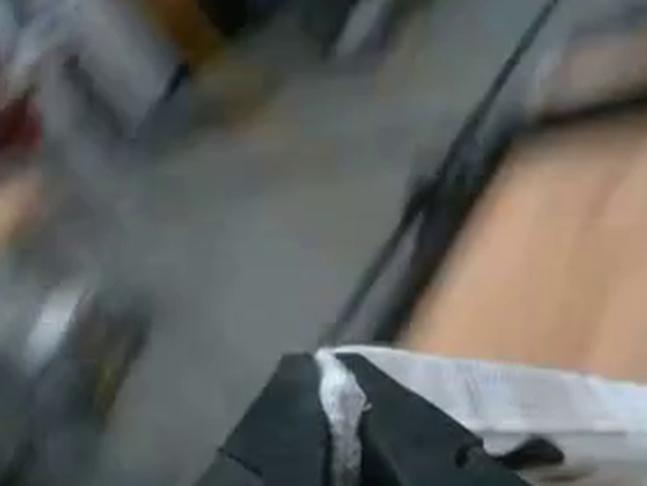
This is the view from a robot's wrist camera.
1. Estimate the distance between the camera and the spot at pixel 325,369.
about 0.3 ft
2. Looking at this photo, is the spot at pixel 514,219 farther from the camera than the spot at pixel 245,319?
no
3. How much distance separates the camera from the spot at pixel 178,42?
about 14.9 ft
4. Where along the depth axis is the spot at pixel 146,213, counting from the camera?
about 13.5 ft
5. Can you tell how far the spot at pixel 362,153 is from the camera?
about 11.3 ft
6. Camera-to-spot at pixel 224,259 range?
about 10.7 ft
7. How much distance lies between the spot at pixel 178,42 and the spot at pixel 325,369, point to point?
about 15.4 ft
